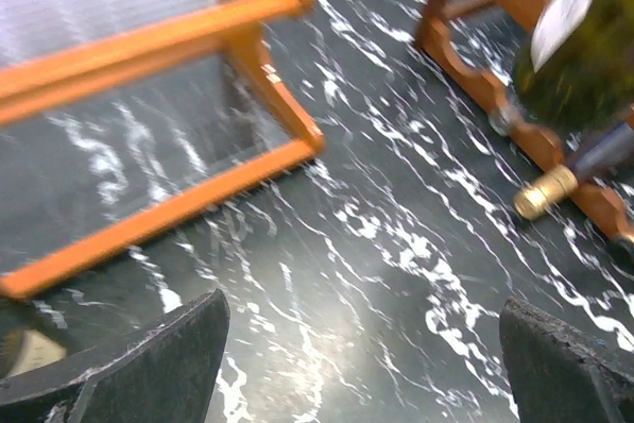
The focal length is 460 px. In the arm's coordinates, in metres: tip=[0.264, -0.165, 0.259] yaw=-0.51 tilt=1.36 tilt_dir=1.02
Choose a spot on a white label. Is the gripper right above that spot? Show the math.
White label: pixel (565, 12)
Spot straight below the gripper: (297, 413)
Gap right in the image ≈ 0.103 m
Gap up in the image ≈ 0.163 m
Image right, in the arm's axes = (cos(yaw), sin(yaw)) = (cos(-0.51), sin(-0.51)) = (0.873, -0.488)
Image up, in the arm's axes = (-sin(yaw), cos(yaw)) = (0.488, 0.873)
Move = gap right × image right + gap up × image up = 0.103 × (0.873, -0.488) + 0.163 × (0.488, 0.873) = (0.169, 0.092) m
Goal = tip + move = (0.264, -0.165) + (0.169, 0.092) = (0.433, -0.073) m
Distance to move = √(0.169² + 0.092²) = 0.192 m
Lined up (within 0.02 m)? 0.192 ≥ 0.02, so no
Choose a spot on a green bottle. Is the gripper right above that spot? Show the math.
Green bottle: pixel (615, 37)
Spot straight below the gripper: (297, 413)
Gap right in the image ≈ 0.116 m
Gap up in the image ≈ 0.135 m
Image right, in the arm's axes = (cos(yaw), sin(yaw)) = (cos(-0.51), sin(-0.51)) = (0.873, -0.488)
Image up, in the arm's axes = (-sin(yaw), cos(yaw)) = (0.488, 0.873)
Move = gap right × image right + gap up × image up = 0.116 × (0.873, -0.488) + 0.135 × (0.488, 0.873) = (0.167, 0.061) m
Goal = tip + move = (0.264, -0.165) + (0.167, 0.061) = (0.431, -0.104) m
Distance to move = √(0.167² + 0.061²) = 0.178 m
Lined up (within 0.02 m)? 0.178 ≥ 0.02, so no
